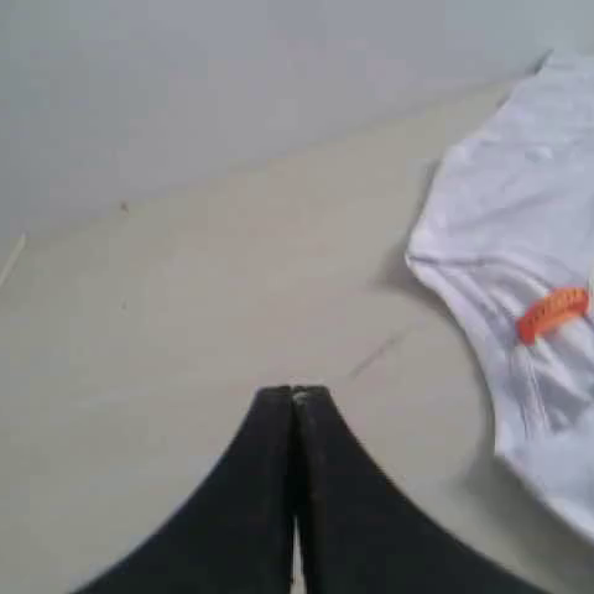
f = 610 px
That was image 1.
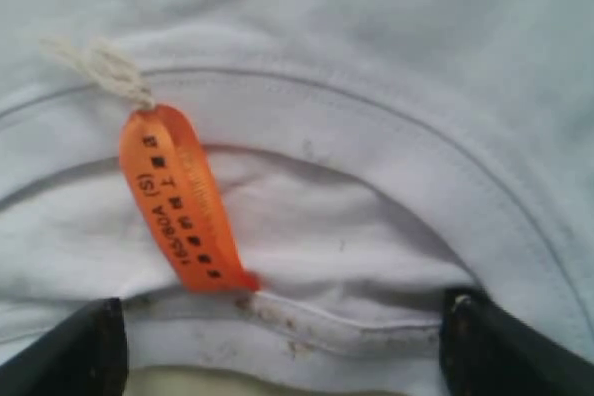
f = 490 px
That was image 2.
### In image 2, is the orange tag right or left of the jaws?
left

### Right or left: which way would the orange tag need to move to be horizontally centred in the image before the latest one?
left

